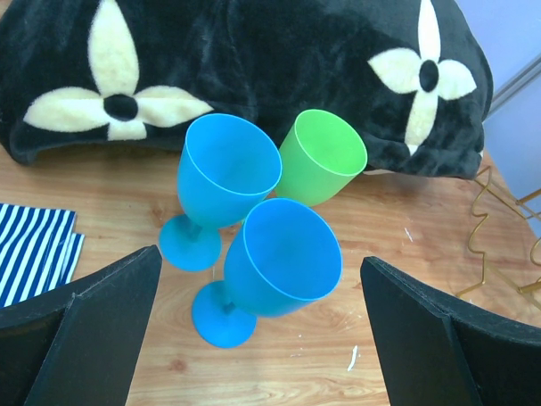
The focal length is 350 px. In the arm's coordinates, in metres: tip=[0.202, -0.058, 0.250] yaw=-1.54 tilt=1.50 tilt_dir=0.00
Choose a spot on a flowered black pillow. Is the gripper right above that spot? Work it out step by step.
Flowered black pillow: pixel (74, 71)
Going straight down, the gripper lands at: (166, 370)
Error right in the image ≈ -0.140 m
Error up in the image ≈ 0.201 m
Image right, in the arm's axes = (cos(yaw), sin(yaw)) = (cos(-1.54), sin(-1.54)) = (0.031, -1.000)
Image up, in the arm's axes = (-sin(yaw), cos(yaw)) = (1.000, 0.031)
Move = error right × image right + error up × image up = -0.140 × (0.031, -1.000) + 0.201 × (1.000, 0.031) = (0.197, 0.146) m
Target = tip + move = (0.202, -0.058) + (0.197, 0.146) = (0.399, 0.088) m
Distance to move = √(0.197² + 0.146²) = 0.245 m
Lined up (within 0.02 m)? 0.245 ≥ 0.02, so no
